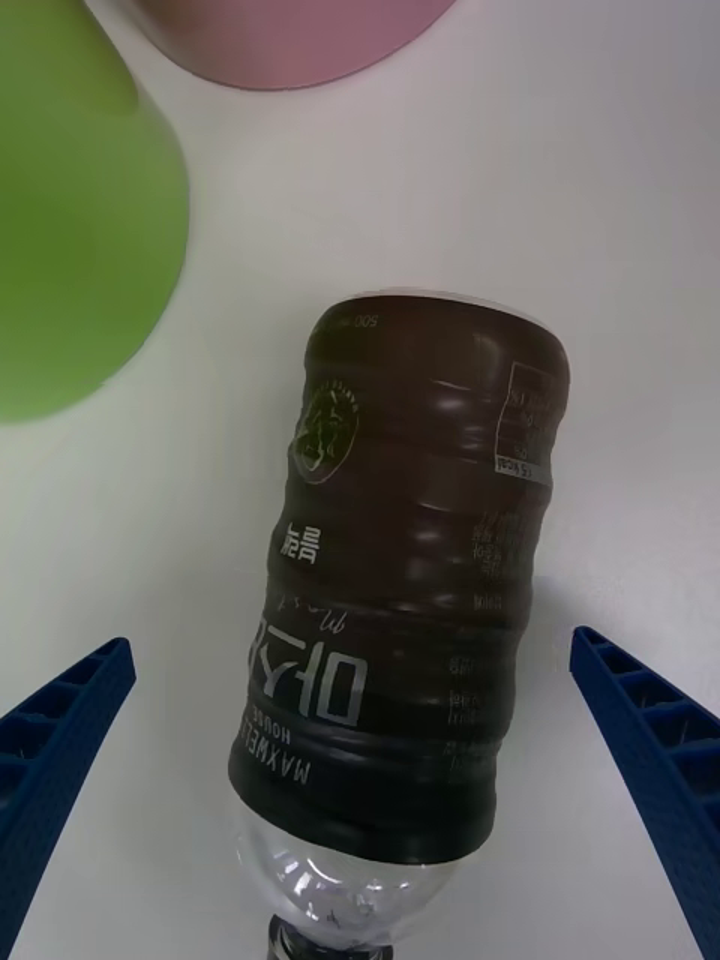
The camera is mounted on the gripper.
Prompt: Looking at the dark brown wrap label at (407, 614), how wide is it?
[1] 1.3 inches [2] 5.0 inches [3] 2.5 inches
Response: 3

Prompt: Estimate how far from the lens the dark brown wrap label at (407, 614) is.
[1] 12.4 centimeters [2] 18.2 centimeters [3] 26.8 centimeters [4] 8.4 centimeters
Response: 1

